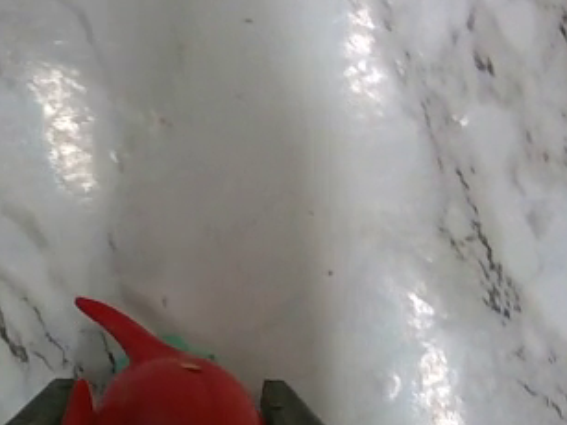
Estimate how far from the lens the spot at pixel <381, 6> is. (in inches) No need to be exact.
The spot at pixel <381, 6> sits about 6 in away.

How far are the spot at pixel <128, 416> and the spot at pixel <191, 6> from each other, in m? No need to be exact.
Approximately 0.08 m.

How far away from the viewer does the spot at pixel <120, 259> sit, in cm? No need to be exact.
About 15 cm from the camera.

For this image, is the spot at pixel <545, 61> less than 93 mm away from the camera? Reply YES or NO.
NO

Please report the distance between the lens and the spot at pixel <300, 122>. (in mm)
It's about 146 mm away.

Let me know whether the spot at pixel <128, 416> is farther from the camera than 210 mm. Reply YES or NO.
NO

